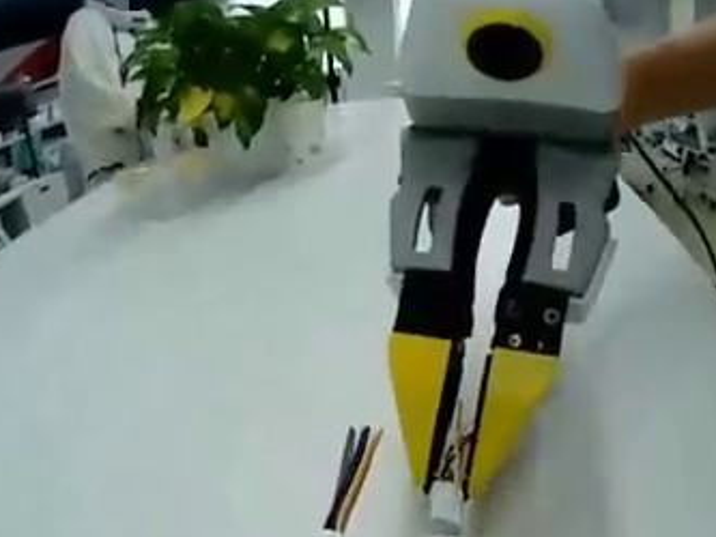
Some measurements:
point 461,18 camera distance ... 0.121 metres
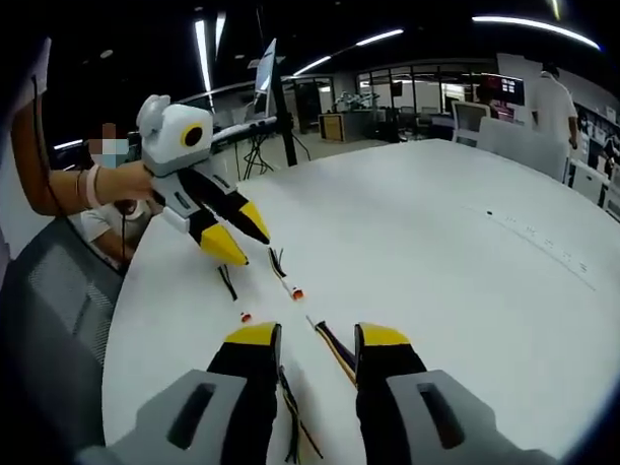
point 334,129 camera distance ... 4.490 metres
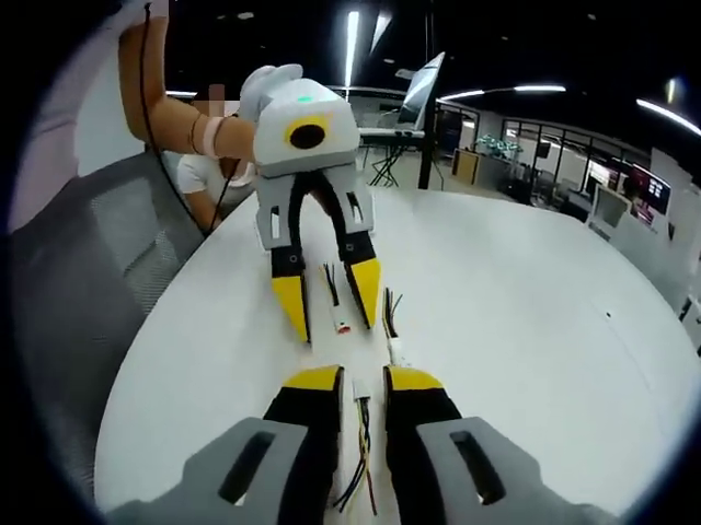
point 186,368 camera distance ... 0.131 metres
